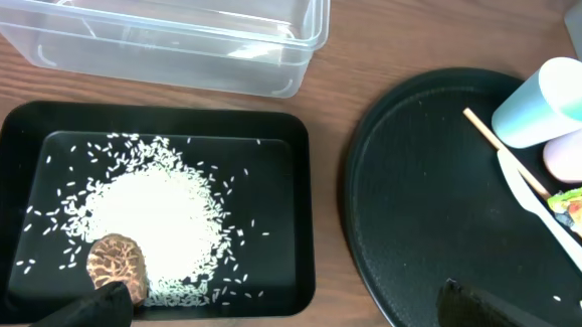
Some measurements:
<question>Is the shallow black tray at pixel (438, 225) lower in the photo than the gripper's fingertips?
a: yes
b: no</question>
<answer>b</answer>
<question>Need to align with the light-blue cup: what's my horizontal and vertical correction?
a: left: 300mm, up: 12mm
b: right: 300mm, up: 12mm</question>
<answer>b</answer>
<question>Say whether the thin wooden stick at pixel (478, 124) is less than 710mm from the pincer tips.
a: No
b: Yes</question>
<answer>b</answer>
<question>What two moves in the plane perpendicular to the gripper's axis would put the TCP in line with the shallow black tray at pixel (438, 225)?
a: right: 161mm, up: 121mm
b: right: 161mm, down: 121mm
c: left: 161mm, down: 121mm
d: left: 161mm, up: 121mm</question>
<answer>b</answer>
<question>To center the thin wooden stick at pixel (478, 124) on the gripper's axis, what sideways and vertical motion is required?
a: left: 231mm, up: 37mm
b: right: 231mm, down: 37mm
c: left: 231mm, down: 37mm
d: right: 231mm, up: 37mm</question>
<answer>b</answer>
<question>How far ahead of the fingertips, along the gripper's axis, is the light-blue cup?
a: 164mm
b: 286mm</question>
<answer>b</answer>
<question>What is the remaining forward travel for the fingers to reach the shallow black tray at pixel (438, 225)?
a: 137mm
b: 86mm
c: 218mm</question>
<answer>c</answer>
